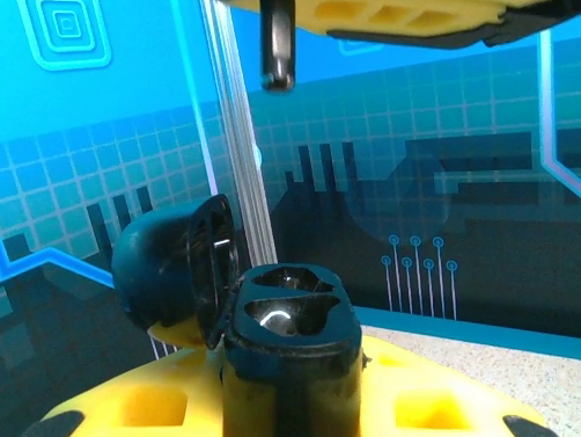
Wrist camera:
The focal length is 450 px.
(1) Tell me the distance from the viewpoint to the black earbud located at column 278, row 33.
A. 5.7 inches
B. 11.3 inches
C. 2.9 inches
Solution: C. 2.9 inches
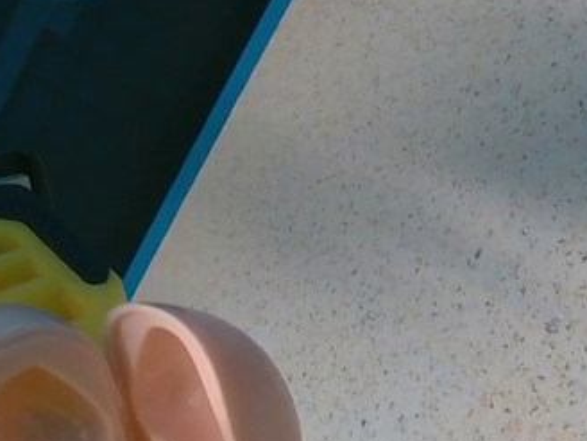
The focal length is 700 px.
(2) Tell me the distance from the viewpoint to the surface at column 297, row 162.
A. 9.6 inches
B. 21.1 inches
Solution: B. 21.1 inches
